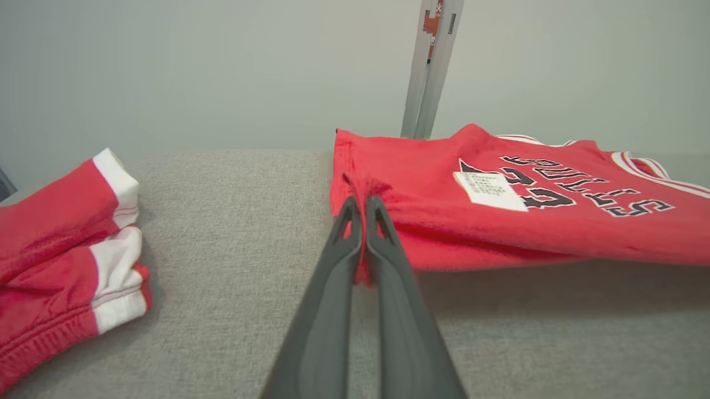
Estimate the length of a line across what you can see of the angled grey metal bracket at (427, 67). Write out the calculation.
Physical size ≈ 7.7 cm
Endpoints: (412, 64), (447, 71)
Size in the image = √((447 - 412)² + (71 - 64)²) = 36 px
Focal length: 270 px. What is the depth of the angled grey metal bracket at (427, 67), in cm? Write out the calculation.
Distance = focal length · physical size / size in the image = 270 · 7.7 / 36 = 57.8 cm
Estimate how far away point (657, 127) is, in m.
0.699
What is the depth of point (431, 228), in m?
0.131
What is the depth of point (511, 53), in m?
0.556
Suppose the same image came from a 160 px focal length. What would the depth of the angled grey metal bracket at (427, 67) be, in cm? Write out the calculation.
Distance = focal length · physical size / size in the image = 160 · 7.7 / 36 = 34.2 cm
